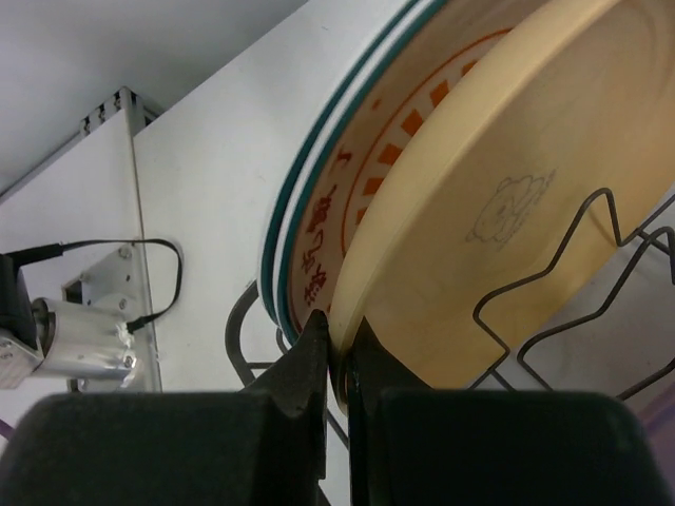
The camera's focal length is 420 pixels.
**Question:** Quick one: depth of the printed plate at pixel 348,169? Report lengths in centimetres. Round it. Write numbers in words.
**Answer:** eleven centimetres

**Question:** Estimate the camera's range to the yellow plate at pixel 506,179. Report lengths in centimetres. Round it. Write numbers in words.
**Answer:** fourteen centimetres

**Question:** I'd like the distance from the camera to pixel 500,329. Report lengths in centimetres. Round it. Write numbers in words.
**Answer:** twenty-two centimetres

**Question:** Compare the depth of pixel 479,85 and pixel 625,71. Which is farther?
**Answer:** pixel 625,71

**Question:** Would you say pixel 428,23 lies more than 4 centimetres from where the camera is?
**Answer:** yes

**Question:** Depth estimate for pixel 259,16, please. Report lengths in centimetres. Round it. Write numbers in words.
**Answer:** fifty-three centimetres

